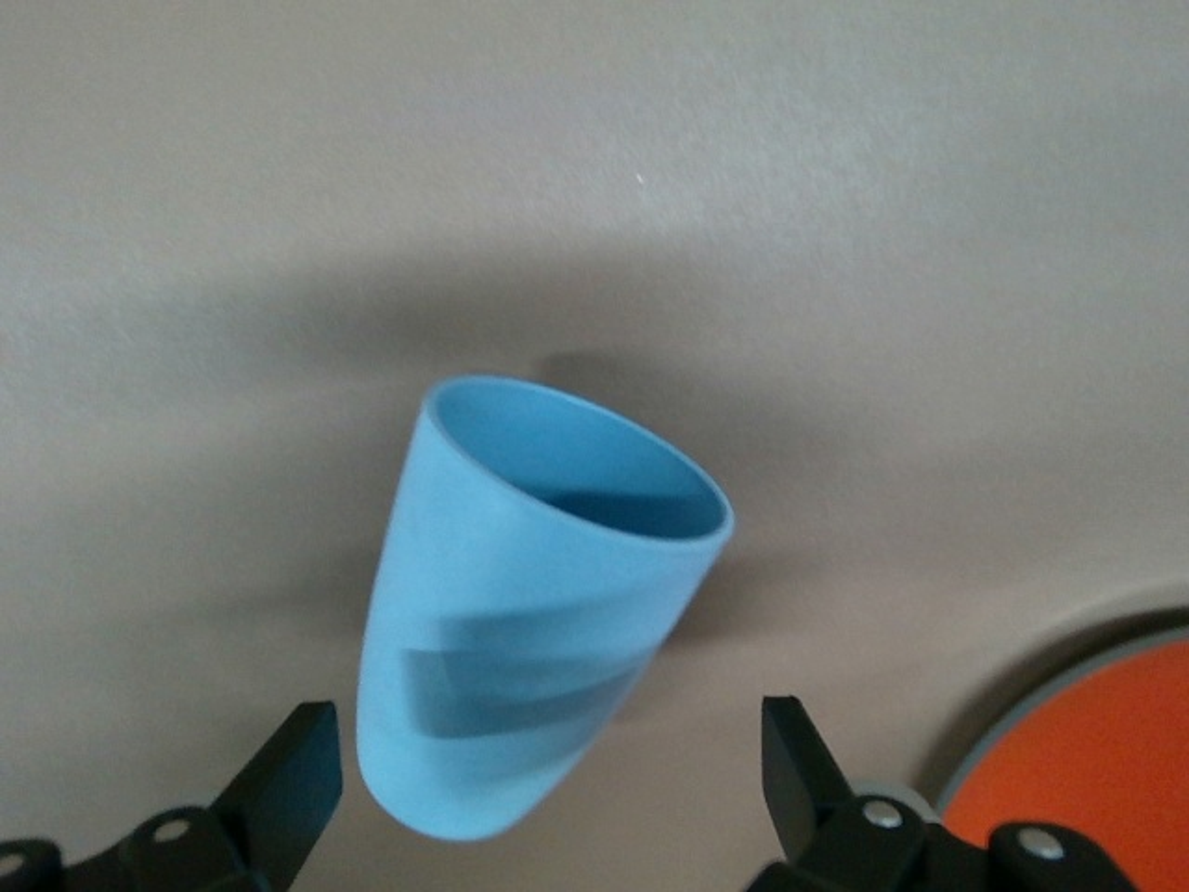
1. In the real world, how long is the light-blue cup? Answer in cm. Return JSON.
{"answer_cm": 11.4}
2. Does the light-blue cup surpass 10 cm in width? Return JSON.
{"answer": false}
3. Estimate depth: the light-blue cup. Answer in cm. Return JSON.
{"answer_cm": 14.1}
